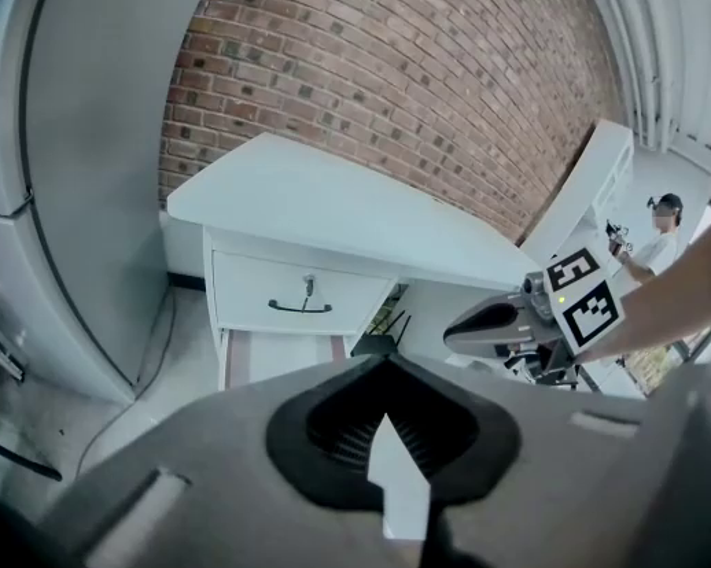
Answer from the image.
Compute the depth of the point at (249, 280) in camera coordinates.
329 mm
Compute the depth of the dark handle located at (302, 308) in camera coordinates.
363 mm
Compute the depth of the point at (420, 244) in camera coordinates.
352 mm
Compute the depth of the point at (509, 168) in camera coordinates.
884 mm
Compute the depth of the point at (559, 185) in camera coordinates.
1065 mm
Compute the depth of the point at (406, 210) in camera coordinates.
497 mm
